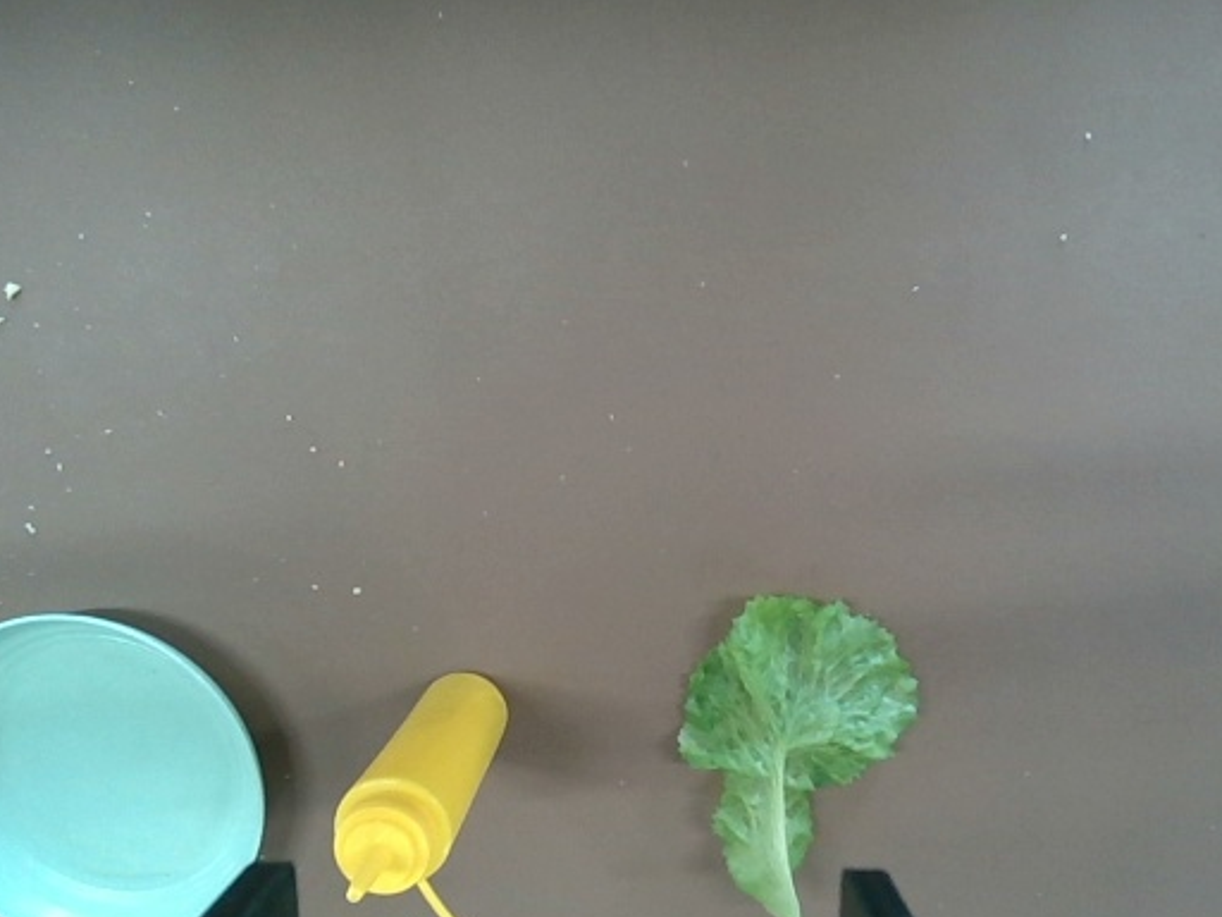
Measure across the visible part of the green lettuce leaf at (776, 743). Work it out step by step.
Physical size ≈ 14.0 cm
Edges: (723, 841), (851, 610)
Size in the image = √((851 − 723)² + (841 − 610)²) = 264 px
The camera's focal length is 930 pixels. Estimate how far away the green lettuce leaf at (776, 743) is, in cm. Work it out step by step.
Distance = focal length × physical size / size in the image = 930 × 14.0 / 264 = 49.3 cm
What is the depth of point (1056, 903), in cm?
51.2
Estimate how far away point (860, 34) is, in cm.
41.9
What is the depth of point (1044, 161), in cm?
42.7
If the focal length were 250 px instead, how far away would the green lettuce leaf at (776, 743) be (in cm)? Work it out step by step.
Distance = focal length × physical size / size in the image = 250 × 14.0 / 264 = 13.3 cm
